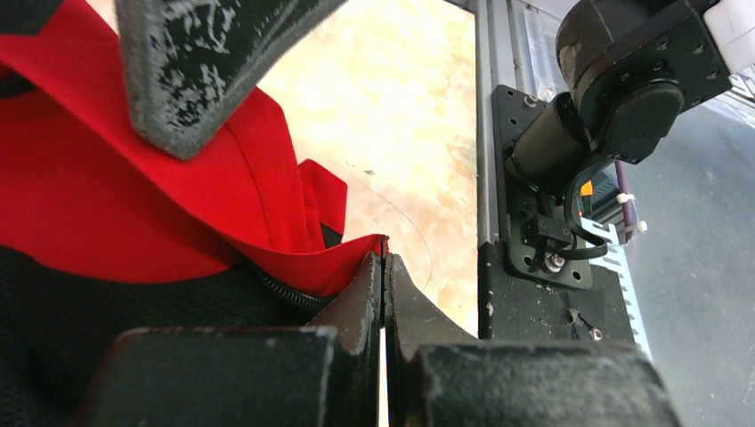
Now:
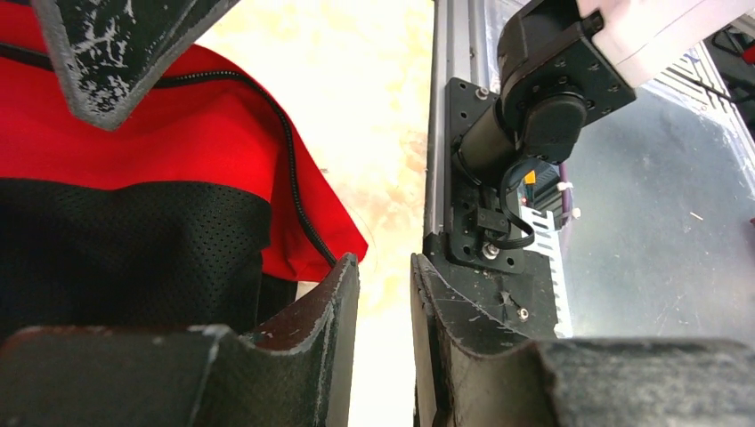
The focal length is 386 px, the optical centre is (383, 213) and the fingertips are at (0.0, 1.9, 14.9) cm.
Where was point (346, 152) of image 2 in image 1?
[392, 155]
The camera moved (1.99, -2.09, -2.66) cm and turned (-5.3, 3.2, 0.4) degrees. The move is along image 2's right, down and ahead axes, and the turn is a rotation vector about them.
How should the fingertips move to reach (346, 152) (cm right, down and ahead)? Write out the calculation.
Match in image 1: (392, 155)
Lens distortion: small
Corrected for the turn = (392, 155) rotated by (5.3, -3.2, -0.4) degrees = (370, 118)
Shift in y = 118 - 152 = -34 px
Pixels from centre = 118 - 213 = -95 px
Depth = (focal length * move down - pixels from centre * move ahead) / shift = (386 * (-2.09) - (-95) * (-2.66)) / (-34) = (-806.74 - 252.7) / (-34) = -1059.44 / (-34) = 31.2 cm
Right of the camera = (x - centre x) * depth / focal length = (346 - 383) * 31.2 / 386 = -3.0 cm
Down from the camera = (y - centre y) * depth / focal length = (152 - 213) * 31.2 / 386 = -4.9 cm
Offset = (right, down, depth) - fingertips = (-3.0, -4.9, 31.2) - (0.0, 1.9, 14.9) = (-3.0, -6.8, 16.3) cm
Would the fingertips close on that exact spot? no
